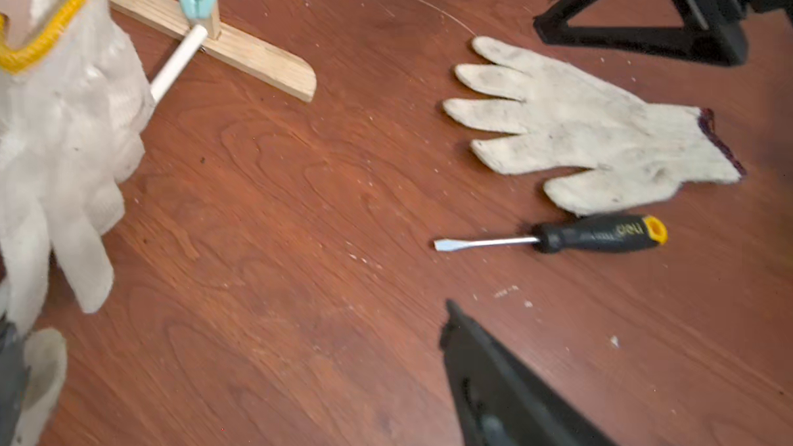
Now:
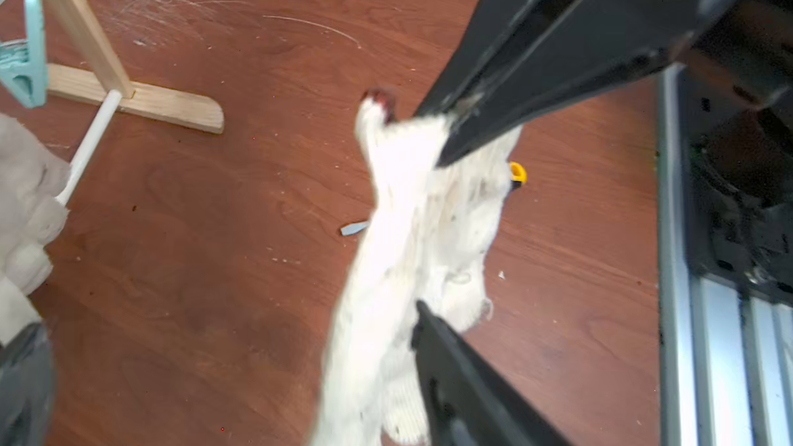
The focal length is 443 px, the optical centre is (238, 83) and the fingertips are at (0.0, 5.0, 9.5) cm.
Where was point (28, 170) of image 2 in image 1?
[130, 99]
